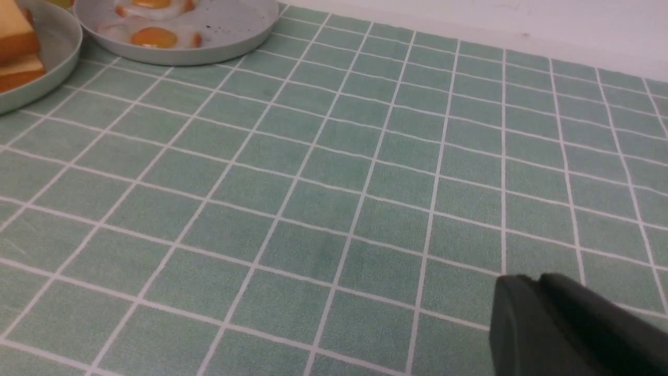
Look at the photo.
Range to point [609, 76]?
49.2 cm
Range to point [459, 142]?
38.2 cm
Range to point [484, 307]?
26.9 cm
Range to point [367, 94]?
42.0 cm
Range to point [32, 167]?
31.1 cm
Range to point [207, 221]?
29.3 cm
